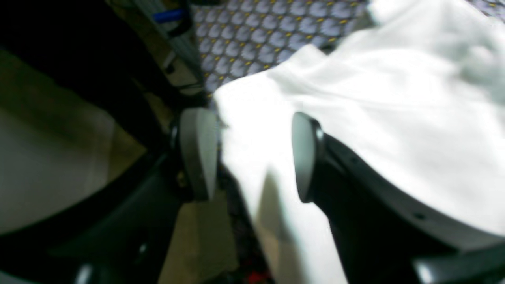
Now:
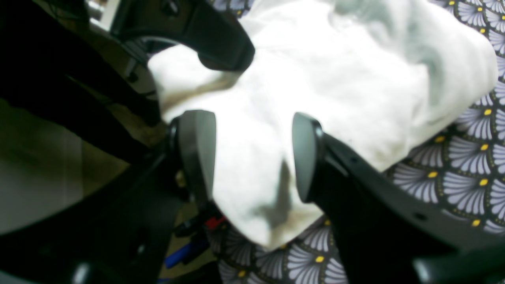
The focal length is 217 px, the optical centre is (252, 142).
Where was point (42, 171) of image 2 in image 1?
[76, 148]
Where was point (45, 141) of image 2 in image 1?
[82, 119]
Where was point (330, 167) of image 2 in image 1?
on the gripper
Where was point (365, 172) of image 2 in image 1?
on the gripper
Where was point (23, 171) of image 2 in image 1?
[60, 145]
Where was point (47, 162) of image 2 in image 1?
[82, 140]
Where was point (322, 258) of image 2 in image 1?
out of view
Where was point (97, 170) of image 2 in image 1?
[124, 153]
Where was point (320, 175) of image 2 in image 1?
on the gripper
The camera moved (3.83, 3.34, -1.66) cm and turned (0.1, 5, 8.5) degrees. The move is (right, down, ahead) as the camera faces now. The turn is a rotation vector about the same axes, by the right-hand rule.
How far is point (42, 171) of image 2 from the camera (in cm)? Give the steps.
In image 1: (76, 148)
Lens distortion: small
Without the rotation = (76, 148) rotated by (-0.1, -5, -8.5) degrees = (45, 178)
Parallax in y = 178 - 171 = 7 px, too small to triangulate
Estimated depth ≈ 115.2 cm
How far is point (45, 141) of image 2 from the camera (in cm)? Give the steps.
In image 1: (82, 119)
Lens distortion: small
Without the rotation = (82, 119) rotated by (-0.1, -5, -8.5) degrees = (47, 146)
Parallax in y = 146 - 141 = 5 px, too small to triangulate
Estimated depth ≈ 123.6 cm
